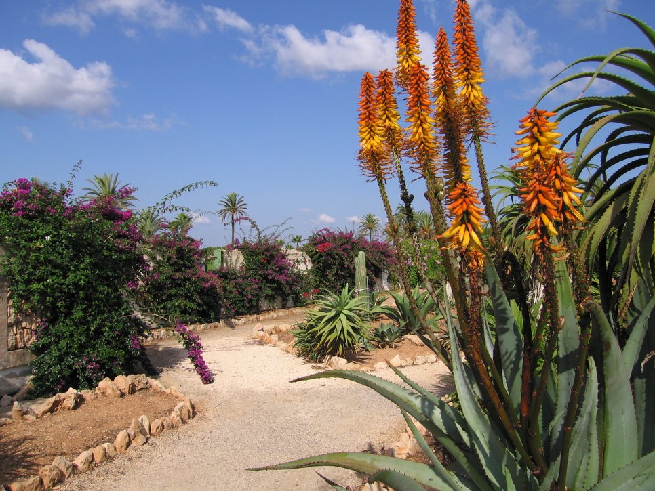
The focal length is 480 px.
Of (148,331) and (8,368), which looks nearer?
(8,368)

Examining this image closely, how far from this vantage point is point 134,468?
182 inches

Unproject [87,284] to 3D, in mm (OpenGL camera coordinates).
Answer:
(-3405, -558, -6877)

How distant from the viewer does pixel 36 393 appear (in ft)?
21.0

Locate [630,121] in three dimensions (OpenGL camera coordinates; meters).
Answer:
(1.71, 0.70, -2.71)

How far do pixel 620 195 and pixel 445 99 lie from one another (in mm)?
1379

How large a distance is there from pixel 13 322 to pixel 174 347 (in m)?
4.28

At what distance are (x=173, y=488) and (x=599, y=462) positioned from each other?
11.5ft

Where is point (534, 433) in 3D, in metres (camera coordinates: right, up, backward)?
(0.80, -0.73, -1.87)

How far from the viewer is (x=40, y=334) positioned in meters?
6.60

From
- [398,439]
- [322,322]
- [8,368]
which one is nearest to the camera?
[398,439]

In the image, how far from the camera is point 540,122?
1555mm

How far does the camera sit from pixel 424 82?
2.00 meters

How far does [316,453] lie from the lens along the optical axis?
4.88m

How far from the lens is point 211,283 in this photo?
43.3 feet

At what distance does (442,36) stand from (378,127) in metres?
0.47

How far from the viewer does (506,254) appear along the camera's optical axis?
2.00m

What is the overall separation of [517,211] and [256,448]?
4255 millimetres

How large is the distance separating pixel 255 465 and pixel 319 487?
0.86m

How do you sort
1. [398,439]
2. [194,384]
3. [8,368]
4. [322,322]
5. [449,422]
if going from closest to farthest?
[449,422]
[398,439]
[8,368]
[194,384]
[322,322]

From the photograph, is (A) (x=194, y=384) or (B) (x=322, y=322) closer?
(A) (x=194, y=384)

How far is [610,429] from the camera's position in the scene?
2101 mm

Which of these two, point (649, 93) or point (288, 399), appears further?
point (288, 399)
